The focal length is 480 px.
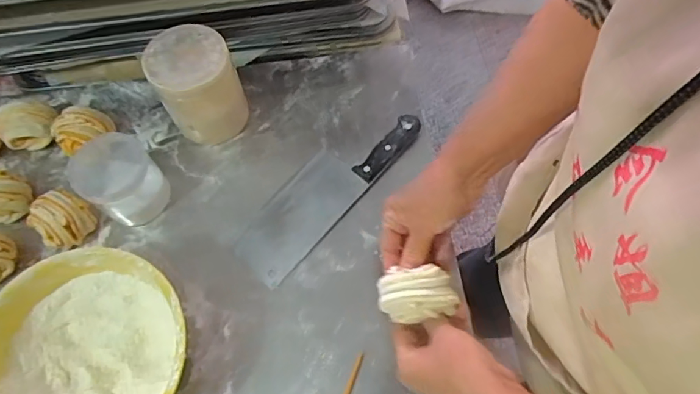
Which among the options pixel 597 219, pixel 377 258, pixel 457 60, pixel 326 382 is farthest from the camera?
pixel 457 60

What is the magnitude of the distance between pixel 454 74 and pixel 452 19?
234 mm

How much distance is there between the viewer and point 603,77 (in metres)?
0.241

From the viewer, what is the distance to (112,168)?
0.631 metres

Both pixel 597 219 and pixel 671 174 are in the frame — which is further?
pixel 597 219

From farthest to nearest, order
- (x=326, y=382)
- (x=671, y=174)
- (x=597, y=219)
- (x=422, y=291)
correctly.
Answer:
(x=326, y=382)
(x=422, y=291)
(x=597, y=219)
(x=671, y=174)

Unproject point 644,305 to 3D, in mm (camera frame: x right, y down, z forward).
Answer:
(119, 44, 194)

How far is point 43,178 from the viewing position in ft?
2.060

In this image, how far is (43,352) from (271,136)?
35.6cm

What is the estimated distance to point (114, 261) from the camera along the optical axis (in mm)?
493

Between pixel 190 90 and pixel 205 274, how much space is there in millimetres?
212

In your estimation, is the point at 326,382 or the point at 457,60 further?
the point at 457,60

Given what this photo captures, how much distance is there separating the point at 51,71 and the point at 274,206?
42.3 centimetres

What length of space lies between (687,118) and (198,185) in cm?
53.7

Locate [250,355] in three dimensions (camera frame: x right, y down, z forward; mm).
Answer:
(-110, 175, 529)

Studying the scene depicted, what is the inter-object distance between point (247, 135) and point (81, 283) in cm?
26.6

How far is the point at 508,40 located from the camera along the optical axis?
162.8cm

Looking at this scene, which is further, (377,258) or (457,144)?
(377,258)

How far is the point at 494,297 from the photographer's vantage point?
3.458ft

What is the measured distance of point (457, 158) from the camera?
0.447m

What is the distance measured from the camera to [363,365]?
0.522 meters

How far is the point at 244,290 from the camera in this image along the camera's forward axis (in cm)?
55.7

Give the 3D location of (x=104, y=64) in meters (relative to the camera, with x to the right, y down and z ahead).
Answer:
(-0.370, -0.200, 0.722)
